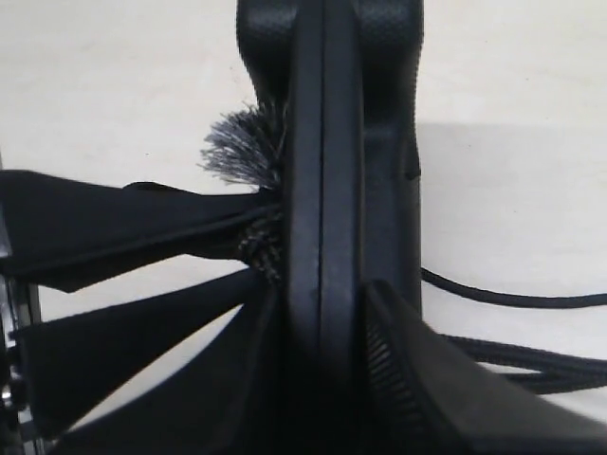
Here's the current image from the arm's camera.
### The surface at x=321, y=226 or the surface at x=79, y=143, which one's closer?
The surface at x=321, y=226, it seems.

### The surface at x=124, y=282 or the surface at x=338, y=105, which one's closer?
The surface at x=338, y=105, it seems.

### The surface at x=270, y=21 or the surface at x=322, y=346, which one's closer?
The surface at x=322, y=346, it seems.

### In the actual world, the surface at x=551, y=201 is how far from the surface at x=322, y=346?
Around 25.5 centimetres.

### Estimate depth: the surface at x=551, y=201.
It's about 30.7 centimetres away.

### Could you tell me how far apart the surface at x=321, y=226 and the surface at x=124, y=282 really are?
Best guess: 29.7 centimetres.

